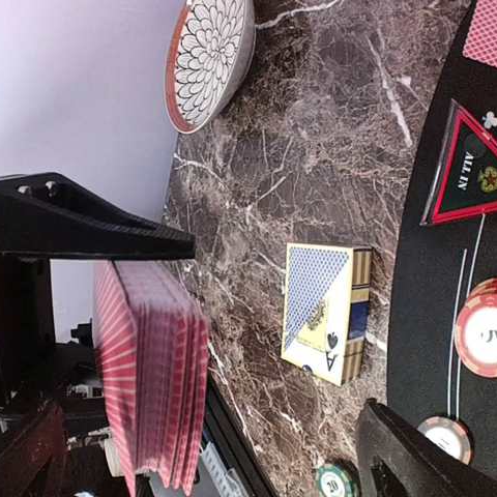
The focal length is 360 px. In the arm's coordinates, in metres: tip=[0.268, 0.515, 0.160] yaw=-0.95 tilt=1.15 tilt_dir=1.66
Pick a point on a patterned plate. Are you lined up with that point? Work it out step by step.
Patterned plate: pixel (211, 49)
Where the gripper would land, going straight down: (211, 428)
Offset right in the image: about -0.248 m
Offset up in the image: about 0.304 m
Image right, in the arm's axes = (cos(yaw), sin(yaw)) = (cos(-0.95), sin(-0.95)) = (0.582, -0.813)
Image up, in the arm's axes = (-sin(yaw), cos(yaw)) = (0.813, 0.582)
Move = offset right * image right + offset up * image up = -0.248 * (0.582, -0.813) + 0.304 * (0.813, 0.582) = (0.103, 0.379) m
Goal = tip + move = (0.268, 0.515) + (0.103, 0.379) = (0.371, 0.894) m
Length of the move = sqrt(0.103^2 + 0.379^2) = 0.393 m
Lined up (within 0.02 m)? 0.393 >= 0.02, so no
